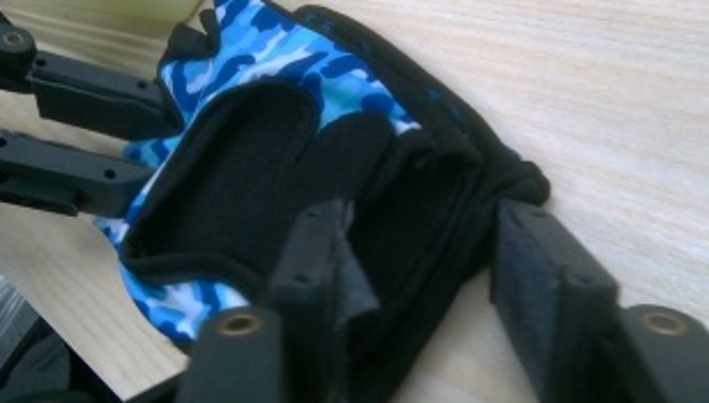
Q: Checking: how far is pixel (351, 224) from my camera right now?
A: Around 10.0 cm.
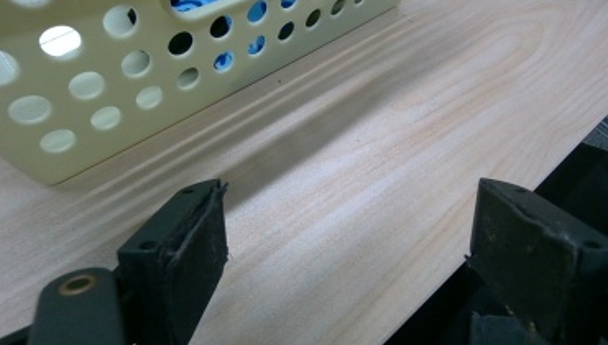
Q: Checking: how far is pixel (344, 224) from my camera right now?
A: Around 13.0 cm.
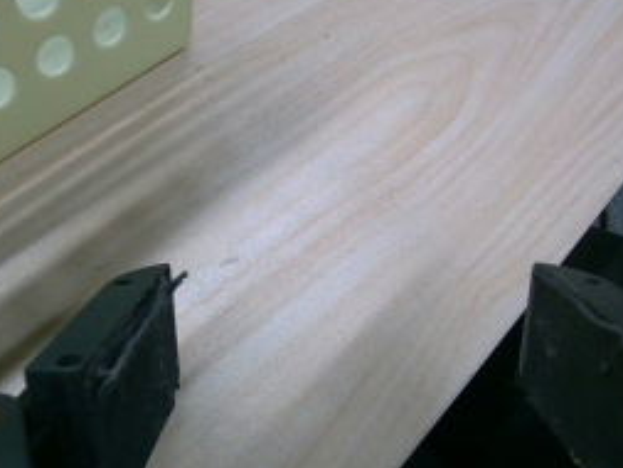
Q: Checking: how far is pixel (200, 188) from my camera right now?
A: Around 13.5 cm.
